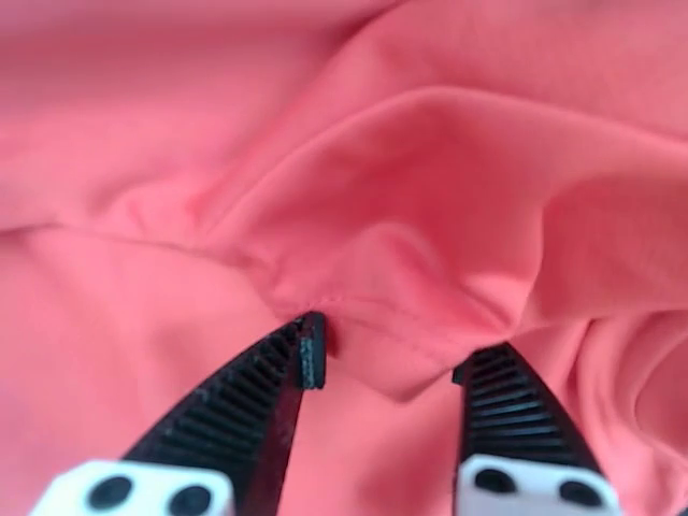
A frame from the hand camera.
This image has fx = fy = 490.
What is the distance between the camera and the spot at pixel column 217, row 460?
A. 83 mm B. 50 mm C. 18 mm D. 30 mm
A
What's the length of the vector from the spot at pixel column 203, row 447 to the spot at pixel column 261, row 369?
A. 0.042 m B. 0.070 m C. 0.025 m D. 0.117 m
C
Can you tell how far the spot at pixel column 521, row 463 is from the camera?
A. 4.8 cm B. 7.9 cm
B
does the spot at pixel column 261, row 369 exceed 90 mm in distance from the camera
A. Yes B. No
A
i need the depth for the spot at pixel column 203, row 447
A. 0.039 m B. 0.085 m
B
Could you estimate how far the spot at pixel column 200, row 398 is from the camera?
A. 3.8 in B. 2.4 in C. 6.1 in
A
